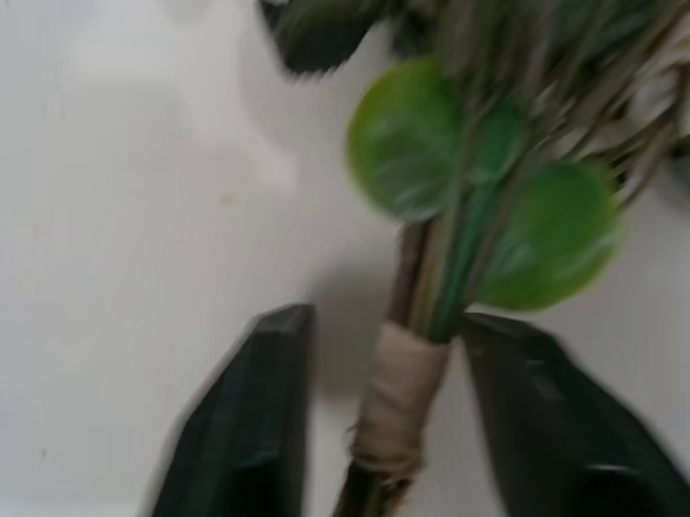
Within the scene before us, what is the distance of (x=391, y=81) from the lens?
84 mm

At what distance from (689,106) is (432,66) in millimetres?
58

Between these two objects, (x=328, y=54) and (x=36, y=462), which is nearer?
(x=328, y=54)

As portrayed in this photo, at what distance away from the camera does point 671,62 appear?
3.96 inches

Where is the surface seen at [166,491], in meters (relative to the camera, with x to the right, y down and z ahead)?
(-0.020, 0.027, 0.061)

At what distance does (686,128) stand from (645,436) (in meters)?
0.071

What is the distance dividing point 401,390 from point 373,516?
0.022 metres

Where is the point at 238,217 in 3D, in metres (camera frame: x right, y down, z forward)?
(-0.023, -0.009, 0.119)

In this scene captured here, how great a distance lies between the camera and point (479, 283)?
86 mm

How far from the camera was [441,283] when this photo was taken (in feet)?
0.283

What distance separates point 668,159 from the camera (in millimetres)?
112

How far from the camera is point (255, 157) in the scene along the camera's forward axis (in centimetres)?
12.1

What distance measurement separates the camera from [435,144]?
0.270 feet

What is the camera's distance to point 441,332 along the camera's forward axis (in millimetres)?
87

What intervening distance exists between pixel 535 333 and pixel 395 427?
0.092 ft

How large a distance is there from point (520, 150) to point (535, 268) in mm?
18

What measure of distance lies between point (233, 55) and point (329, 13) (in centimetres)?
4.6

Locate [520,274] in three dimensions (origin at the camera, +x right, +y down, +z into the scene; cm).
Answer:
(2.7, 0.3, 8.4)

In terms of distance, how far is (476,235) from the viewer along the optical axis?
8.4 centimetres

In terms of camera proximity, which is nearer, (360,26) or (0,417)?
(360,26)
